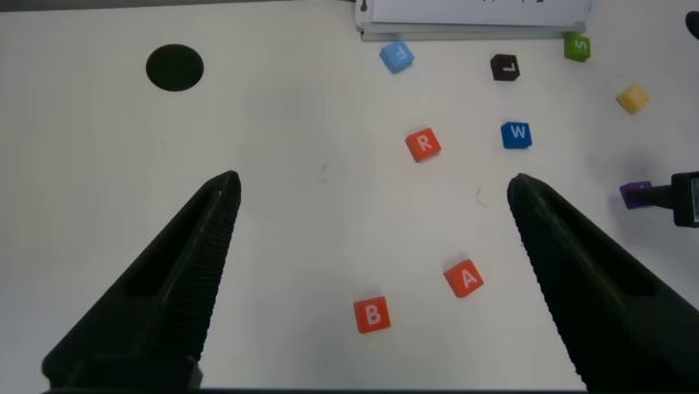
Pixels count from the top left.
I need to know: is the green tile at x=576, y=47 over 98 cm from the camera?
no
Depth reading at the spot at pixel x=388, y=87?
It's about 43.2 cm away.
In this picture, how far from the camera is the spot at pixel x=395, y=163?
The depth is 40.9 cm.
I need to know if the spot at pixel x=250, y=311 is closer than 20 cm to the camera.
no
